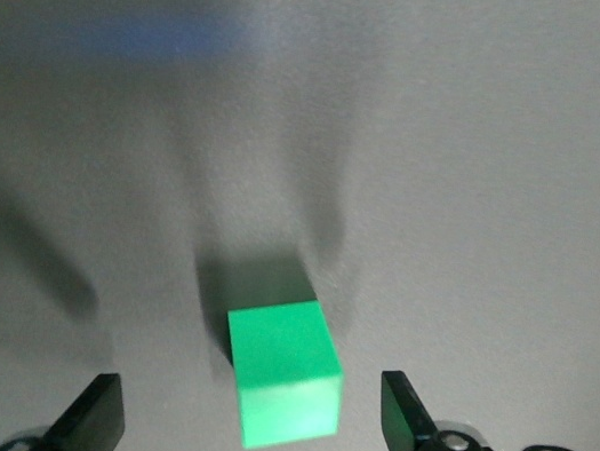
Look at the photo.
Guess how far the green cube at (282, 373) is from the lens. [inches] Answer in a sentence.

The depth of the green cube at (282, 373) is 5.6 in.

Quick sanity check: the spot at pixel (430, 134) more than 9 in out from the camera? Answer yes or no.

No.

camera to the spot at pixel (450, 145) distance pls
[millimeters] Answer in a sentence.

The spot at pixel (450, 145) has a depth from the camera of 140 mm.

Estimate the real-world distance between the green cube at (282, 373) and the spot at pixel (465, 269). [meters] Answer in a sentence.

The distance from the green cube at (282, 373) to the spot at pixel (465, 269) is 0.082 m.

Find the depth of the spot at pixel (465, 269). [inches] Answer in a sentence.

From where the picture was taken, the spot at pixel (465, 269) is about 6.8 in away.

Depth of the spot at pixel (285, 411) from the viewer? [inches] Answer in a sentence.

The depth of the spot at pixel (285, 411) is 5.7 in.

